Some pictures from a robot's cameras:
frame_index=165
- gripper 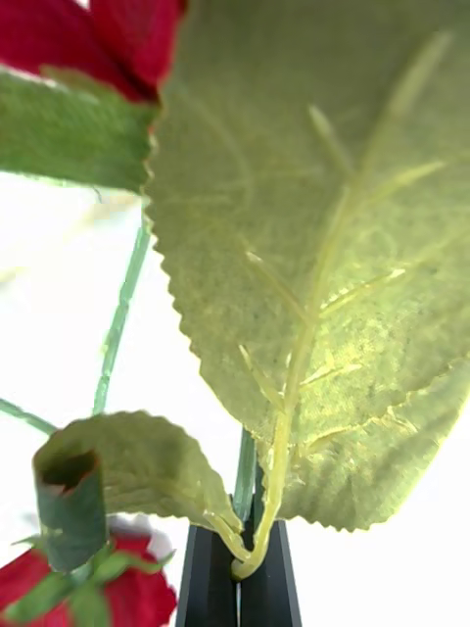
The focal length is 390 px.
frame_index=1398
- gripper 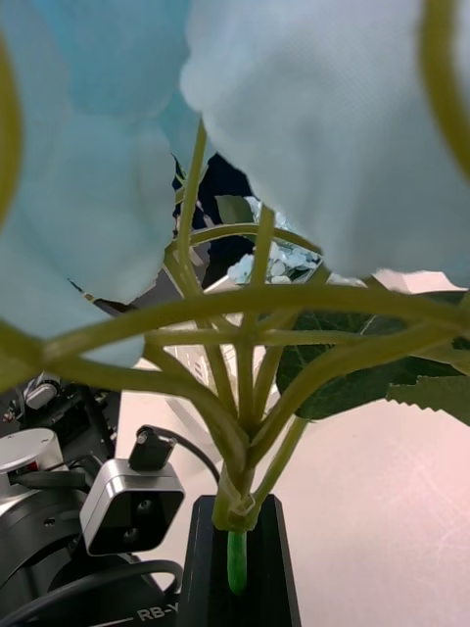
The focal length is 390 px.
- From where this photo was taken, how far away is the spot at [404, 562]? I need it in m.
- 0.347 m.
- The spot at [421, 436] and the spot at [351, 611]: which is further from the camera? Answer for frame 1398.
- The spot at [421, 436].
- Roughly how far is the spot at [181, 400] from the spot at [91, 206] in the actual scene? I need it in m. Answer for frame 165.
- 0.094 m.
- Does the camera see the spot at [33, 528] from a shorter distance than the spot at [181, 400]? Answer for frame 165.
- No.
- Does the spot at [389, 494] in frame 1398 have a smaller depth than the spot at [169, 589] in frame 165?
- No.
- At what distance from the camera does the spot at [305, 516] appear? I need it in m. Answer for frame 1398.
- 0.428 m.
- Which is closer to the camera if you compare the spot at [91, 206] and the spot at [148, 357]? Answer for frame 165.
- The spot at [91, 206].
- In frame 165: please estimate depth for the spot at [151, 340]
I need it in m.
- 0.170 m.
